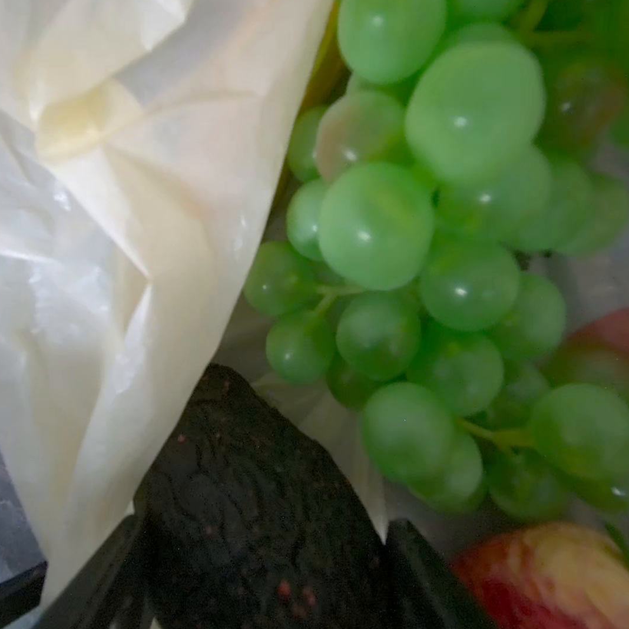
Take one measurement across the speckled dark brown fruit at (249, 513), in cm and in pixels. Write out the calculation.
Actual size ≈ 4.5 cm
Opposite edges: (146, 513), (366, 513)
Apparent size = 366 - 146 = 220 px
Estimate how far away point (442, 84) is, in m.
0.06
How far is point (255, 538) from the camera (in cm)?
7.2
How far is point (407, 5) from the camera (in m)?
0.06
